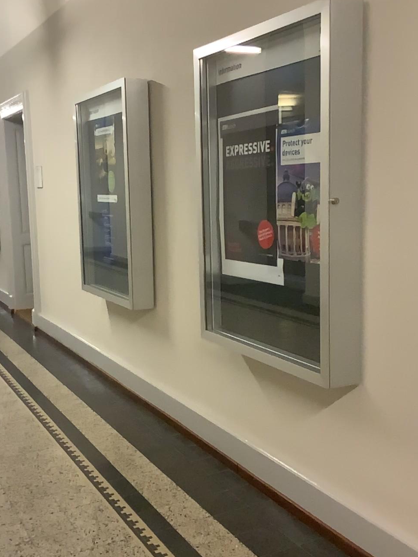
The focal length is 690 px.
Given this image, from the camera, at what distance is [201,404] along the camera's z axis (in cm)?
404

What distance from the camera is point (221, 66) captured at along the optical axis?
3381mm

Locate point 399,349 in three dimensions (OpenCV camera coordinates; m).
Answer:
(0.71, 0.26, 2.61)

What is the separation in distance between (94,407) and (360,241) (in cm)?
278

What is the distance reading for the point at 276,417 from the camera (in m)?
3.38

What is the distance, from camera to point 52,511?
328cm

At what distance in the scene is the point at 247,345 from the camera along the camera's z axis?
11.3 ft

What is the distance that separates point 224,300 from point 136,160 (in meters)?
1.38

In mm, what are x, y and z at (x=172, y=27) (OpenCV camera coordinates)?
(-215, -1465, 4015)

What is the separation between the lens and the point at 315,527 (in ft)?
10.2

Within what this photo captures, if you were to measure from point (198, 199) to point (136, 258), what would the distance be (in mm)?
1118

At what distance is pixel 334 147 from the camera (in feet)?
8.68

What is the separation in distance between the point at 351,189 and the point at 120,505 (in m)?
1.88

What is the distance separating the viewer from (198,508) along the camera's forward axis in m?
3.30

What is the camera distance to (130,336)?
493cm

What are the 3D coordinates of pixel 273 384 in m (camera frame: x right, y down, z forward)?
(0.31, 0.52, 3.40)

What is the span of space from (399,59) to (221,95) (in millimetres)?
1154
